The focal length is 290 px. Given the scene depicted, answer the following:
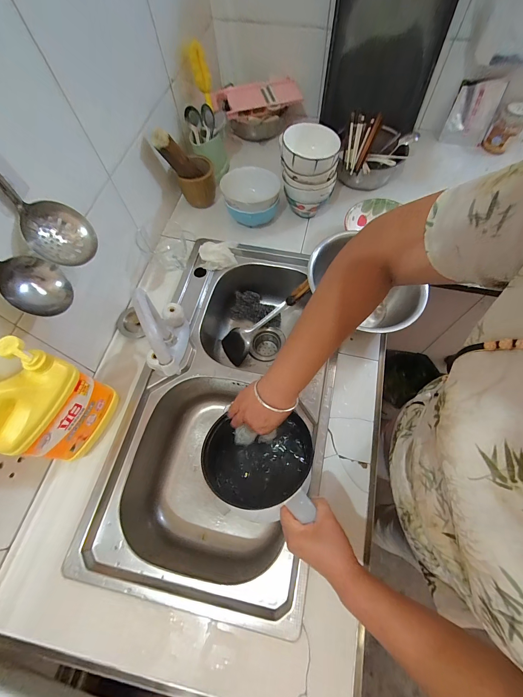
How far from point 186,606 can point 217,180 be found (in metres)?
0.934

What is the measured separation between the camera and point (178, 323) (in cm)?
62.9

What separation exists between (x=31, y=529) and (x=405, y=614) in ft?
2.014

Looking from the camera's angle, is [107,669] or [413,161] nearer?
[107,669]

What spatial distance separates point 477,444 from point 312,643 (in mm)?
429

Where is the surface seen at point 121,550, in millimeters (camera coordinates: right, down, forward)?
(-241, 354, 501)

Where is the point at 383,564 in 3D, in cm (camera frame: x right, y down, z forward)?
(47.9, 84.4, 107.3)

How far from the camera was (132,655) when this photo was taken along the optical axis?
430mm

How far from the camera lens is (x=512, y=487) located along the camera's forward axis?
20.8 centimetres

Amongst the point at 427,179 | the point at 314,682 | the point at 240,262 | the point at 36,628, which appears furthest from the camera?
the point at 427,179

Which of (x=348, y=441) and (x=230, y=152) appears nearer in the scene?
(x=348, y=441)

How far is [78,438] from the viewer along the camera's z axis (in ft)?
1.675

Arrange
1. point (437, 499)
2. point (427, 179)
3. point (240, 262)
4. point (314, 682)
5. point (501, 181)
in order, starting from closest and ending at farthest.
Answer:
1. point (501, 181)
2. point (437, 499)
3. point (314, 682)
4. point (240, 262)
5. point (427, 179)

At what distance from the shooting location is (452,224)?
0.834 feet

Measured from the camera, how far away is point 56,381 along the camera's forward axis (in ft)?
1.444

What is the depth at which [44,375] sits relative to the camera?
16.92 inches

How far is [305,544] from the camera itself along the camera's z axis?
362mm

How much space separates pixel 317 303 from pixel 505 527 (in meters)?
0.265

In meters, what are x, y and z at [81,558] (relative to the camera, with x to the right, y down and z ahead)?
(-0.296, 0.351, 0.478)

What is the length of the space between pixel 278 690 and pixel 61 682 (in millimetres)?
380

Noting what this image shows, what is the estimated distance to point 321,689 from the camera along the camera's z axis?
0.398m

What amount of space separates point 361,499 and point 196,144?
0.910m

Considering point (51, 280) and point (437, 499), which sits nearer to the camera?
point (437, 499)
